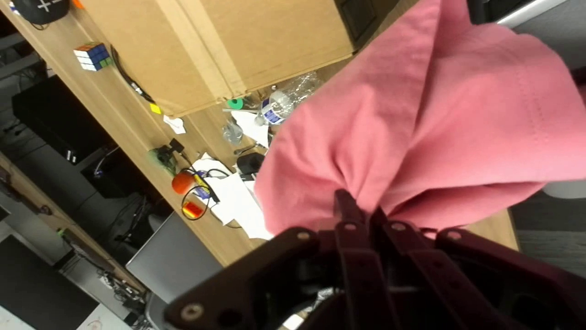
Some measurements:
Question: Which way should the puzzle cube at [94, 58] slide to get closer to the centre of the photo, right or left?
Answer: right

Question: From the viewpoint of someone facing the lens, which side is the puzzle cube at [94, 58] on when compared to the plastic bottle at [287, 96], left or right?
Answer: right

